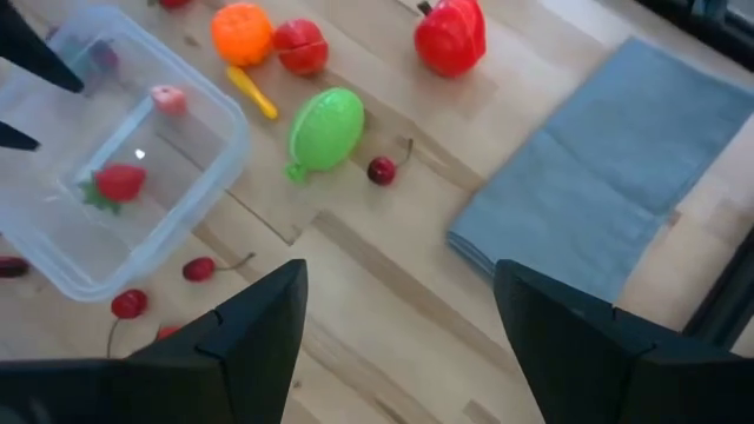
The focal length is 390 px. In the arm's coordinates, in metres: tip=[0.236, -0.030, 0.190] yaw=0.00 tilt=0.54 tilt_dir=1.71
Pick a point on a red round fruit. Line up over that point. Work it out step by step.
Red round fruit: pixel (299, 42)
Going straight down, the gripper lands at: (410, 278)
Gap right in the picture ~ -0.085 m
Gap up in the picture ~ 0.183 m
Picture right, in the arm's axes = (cos(yaw), sin(yaw)) = (cos(0.00), sin(0.00)) = (1.000, 0.000)
Picture up, in the arm's axes = (-sin(yaw), cos(yaw)) = (0.000, 1.000)
Move = gap right * picture right + gap up * picture up = -0.085 * (1.000, 0.000) + 0.183 * (0.000, 1.000) = (-0.085, 0.183) m
Target = tip + move = (0.236, -0.030) + (-0.085, 0.183) = (0.151, 0.153) m
Distance to move = sqrt((-0.085)**2 + 0.183**2) = 0.202 m
Lined up before the move (within 0.02 m)? 0.202 >= 0.02, so no
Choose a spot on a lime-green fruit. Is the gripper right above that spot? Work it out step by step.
Lime-green fruit: pixel (328, 123)
Going straight down, the gripper lands at: (410, 278)
Gap right in the picture ~ -0.060 m
Gap up in the picture ~ 0.115 m
Picture right, in the arm's axes = (cos(yaw), sin(yaw)) = (cos(0.00), sin(0.00)) = (1.000, 0.000)
Picture up, in the arm's axes = (-sin(yaw), cos(yaw)) = (0.000, 1.000)
Move = gap right * picture right + gap up * picture up = -0.060 * (1.000, 0.000) + 0.115 * (0.000, 1.000) = (-0.060, 0.115) m
Target = tip + move = (0.236, -0.030) + (-0.060, 0.115) = (0.176, 0.085) m
Distance to move = sqrt((-0.060)**2 + 0.115**2) = 0.130 m
Lined up (within 0.02 m)? 0.130 >= 0.02, so no
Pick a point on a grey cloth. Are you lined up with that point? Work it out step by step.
Grey cloth: pixel (569, 211)
Going straight down, the gripper lands at: (410, 278)
Gap right in the picture ~ 0.127 m
Gap up in the picture ~ 0.052 m
Picture right, in the arm's axes = (cos(yaw), sin(yaw)) = (cos(0.00), sin(0.00)) = (1.000, 0.000)
Picture up, in the arm's axes = (-sin(yaw), cos(yaw)) = (0.000, 1.000)
Move = gap right * picture right + gap up * picture up = 0.127 * (1.000, 0.000) + 0.052 * (0.000, 1.000) = (0.127, 0.052) m
Target = tip + move = (0.236, -0.030) + (0.127, 0.052) = (0.363, 0.022) m
Distance to move = sqrt(0.127**2 + 0.052**2) = 0.137 m
Lined up (within 0.02 m)? 0.137 >= 0.02, so no
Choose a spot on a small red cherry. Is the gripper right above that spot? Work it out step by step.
Small red cherry: pixel (200, 269)
Going straight down, the gripper lands at: (410, 278)
Gap right in the picture ~ -0.164 m
Gap up in the picture ~ 0.006 m
Picture right, in the arm's axes = (cos(yaw), sin(yaw)) = (cos(0.00), sin(0.00)) = (1.000, 0.000)
Picture up, in the arm's axes = (-sin(yaw), cos(yaw)) = (0.000, 1.000)
Move = gap right * picture right + gap up * picture up = -0.164 * (1.000, 0.000) + 0.006 * (0.000, 1.000) = (-0.164, 0.006) m
Target = tip + move = (0.236, -0.030) + (-0.164, 0.006) = (0.072, -0.024) m
Distance to move = sqrt((-0.164)**2 + 0.006**2) = 0.164 m
Lined up (within 0.02 m)? 0.164 >= 0.02, so no
